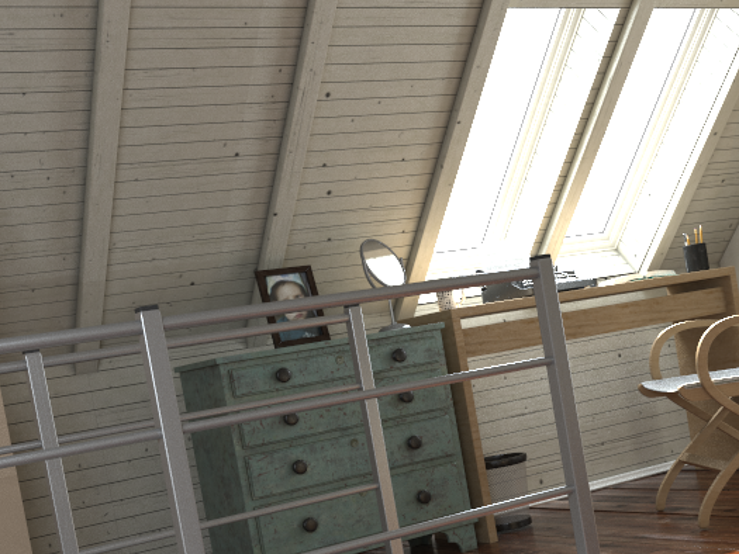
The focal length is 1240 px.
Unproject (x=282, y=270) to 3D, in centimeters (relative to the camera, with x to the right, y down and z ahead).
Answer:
(-28, -2, 407)

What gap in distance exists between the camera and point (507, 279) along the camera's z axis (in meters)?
2.30

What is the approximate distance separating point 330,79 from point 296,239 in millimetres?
604

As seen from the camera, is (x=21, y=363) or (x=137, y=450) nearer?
(x=21, y=363)

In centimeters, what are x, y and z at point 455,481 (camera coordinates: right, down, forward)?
(28, 67, 404)

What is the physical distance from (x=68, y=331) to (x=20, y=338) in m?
0.07

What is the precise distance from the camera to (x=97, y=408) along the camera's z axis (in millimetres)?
4117

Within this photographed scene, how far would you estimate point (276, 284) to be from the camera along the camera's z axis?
160 inches

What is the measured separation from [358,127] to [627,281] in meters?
1.46

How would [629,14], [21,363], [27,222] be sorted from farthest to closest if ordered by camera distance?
[629,14] > [27,222] > [21,363]

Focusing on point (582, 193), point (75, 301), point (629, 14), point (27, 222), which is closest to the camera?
point (27, 222)

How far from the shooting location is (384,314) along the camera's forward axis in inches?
183

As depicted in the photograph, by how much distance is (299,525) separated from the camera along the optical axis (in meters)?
3.76

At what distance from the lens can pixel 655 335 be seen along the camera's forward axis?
5248 millimetres

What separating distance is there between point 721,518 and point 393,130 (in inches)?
64.5

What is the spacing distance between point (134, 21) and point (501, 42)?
4.81ft

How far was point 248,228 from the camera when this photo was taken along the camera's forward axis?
4096 mm

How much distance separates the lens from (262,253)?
13.7 feet

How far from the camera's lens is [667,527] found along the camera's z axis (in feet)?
12.4

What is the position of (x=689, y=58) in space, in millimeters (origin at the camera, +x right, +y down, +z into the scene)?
(1230, -839, 4801)

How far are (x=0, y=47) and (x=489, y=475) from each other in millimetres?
2077

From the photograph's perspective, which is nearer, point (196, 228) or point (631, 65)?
point (196, 228)
